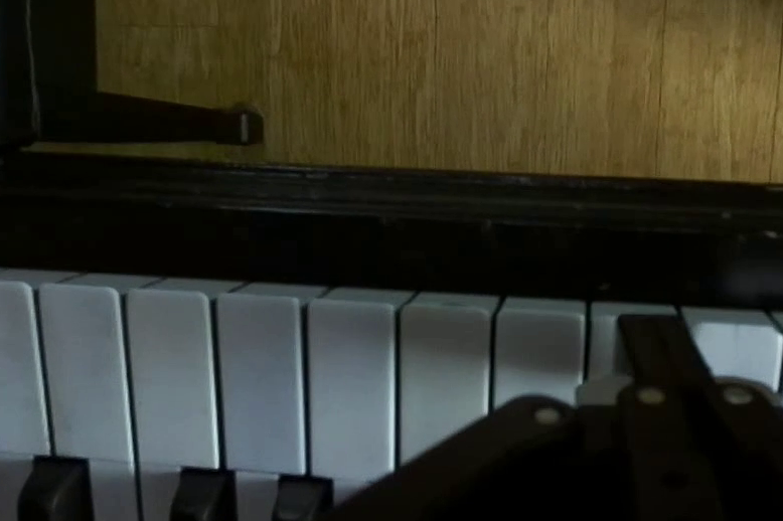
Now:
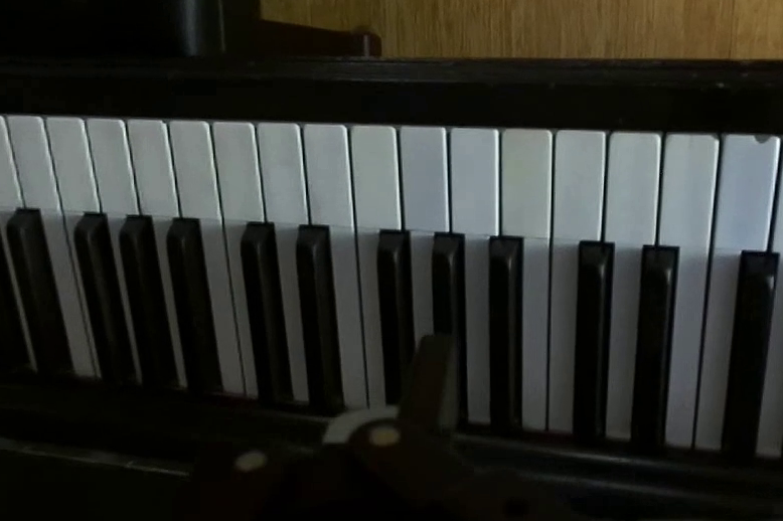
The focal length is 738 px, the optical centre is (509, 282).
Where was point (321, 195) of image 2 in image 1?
[73, 404]
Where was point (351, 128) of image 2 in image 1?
[133, 292]
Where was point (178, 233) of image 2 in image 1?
out of view
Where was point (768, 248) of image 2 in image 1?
out of view
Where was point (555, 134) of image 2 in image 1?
[494, 314]
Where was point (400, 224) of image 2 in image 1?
[217, 459]
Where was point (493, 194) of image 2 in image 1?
[385, 413]
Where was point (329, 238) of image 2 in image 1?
[88, 481]
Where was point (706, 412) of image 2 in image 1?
out of view
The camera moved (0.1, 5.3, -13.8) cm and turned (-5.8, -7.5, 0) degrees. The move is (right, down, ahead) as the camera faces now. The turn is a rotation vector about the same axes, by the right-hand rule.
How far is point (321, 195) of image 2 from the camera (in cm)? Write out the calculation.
Match in image 1: (73, 404)
Lens distortion: small
With the camera's turn undone = (73, 404) rotated by (5.8, 7.5, 0) degrees = (199, 323)
Parallax in y = 323 − 195 = 128 px
Pixels from centre = 323 − 282 = 41 px
Depth = (focal length × move down − pixels from centre × move ahead) / parallax = (738 × 5.3 − 41 × (-13.8)) / 128 = (3911.4 − (-565.8)) / 128 = 4477.2 / 128 = 35.0 cm
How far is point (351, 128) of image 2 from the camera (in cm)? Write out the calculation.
Match in image 1: (133, 292)
Lens distortion: small
With the camera's turn undone = (133, 292) rotated by (5.8, 7.5, 0) degrees = (247, 219)
Parallax in x = 247 − 351 = -104 px
Pixels from centre = 247 − 509 = -262 px
Depth = (focal length × move right − pixels from centre × move ahead) / parallax = (738 × 0.1 − (-262) × (-13.8)) / (-104) = (73.8 − 3615.6) / (-104) = -3541.8 / (-104) = 34.1 cm
